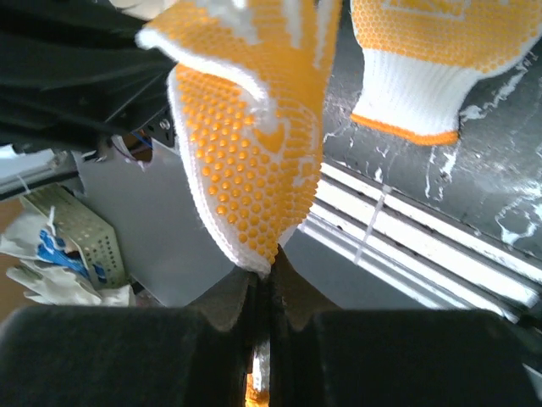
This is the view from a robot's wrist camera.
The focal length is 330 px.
Question: The white cuff at (411, 99): how wide?
A. 4.7 inches
B. 0.9 inches
C. 2.7 inches
D. 1.5 inches
Answer: C. 2.7 inches

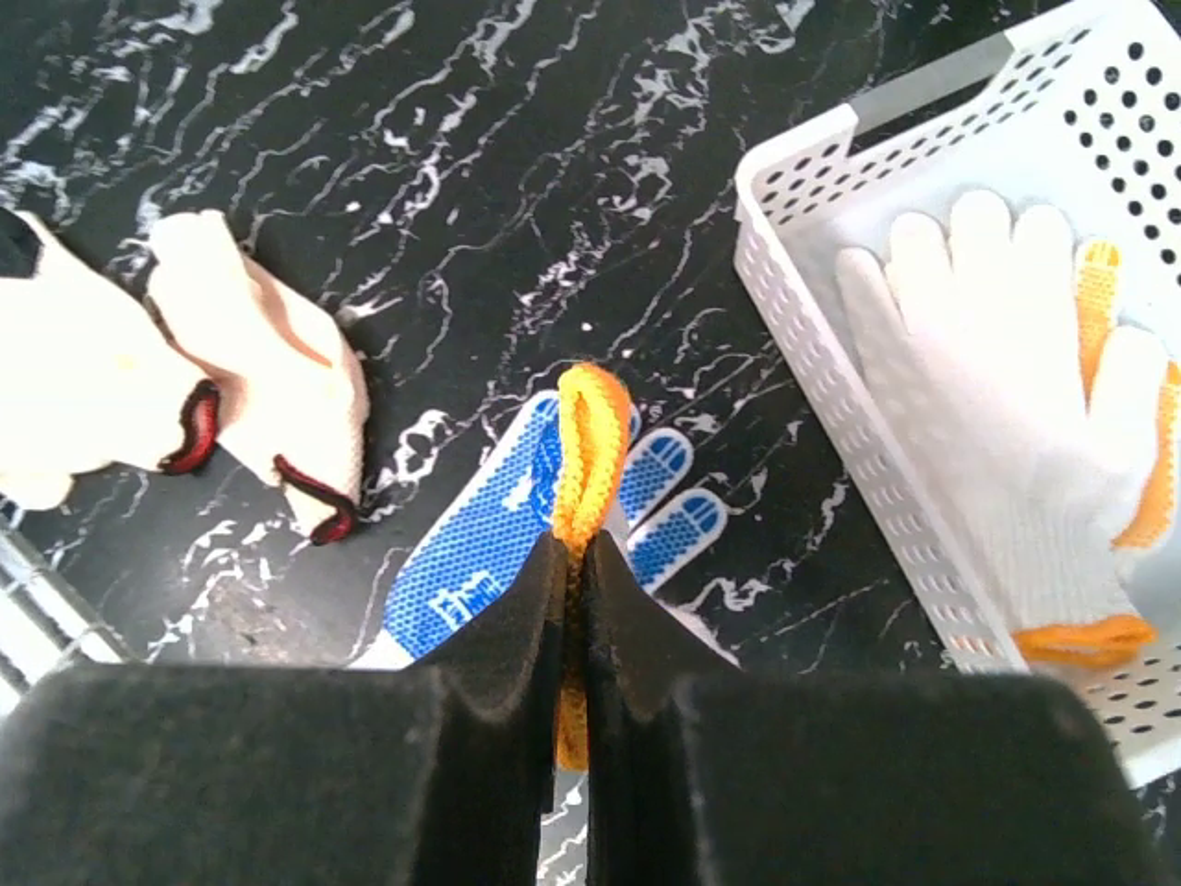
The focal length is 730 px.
Question: The white glove at (277, 355): how wide?
A. 10.0 inches
B. 5.3 inches
C. 2.8 inches
Answer: C. 2.8 inches

